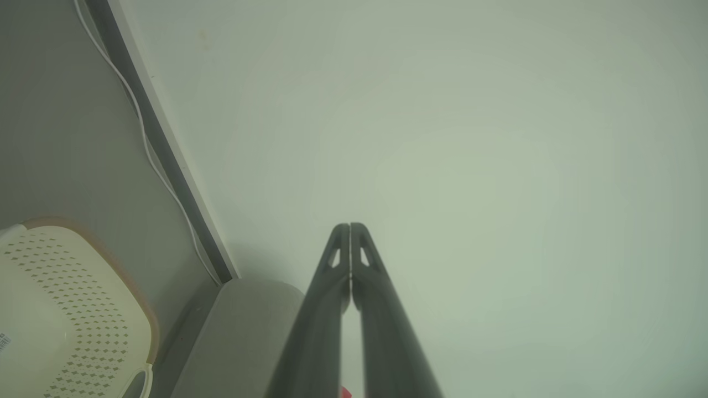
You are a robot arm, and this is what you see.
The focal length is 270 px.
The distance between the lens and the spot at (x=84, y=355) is 40.2 centimeters.
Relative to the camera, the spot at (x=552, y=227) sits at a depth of 71.5 centimeters.
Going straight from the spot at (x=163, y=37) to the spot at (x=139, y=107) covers 16.6 centimeters.
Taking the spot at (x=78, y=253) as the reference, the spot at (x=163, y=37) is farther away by 17.4 centimeters.
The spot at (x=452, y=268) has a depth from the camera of 82.1 centimeters.
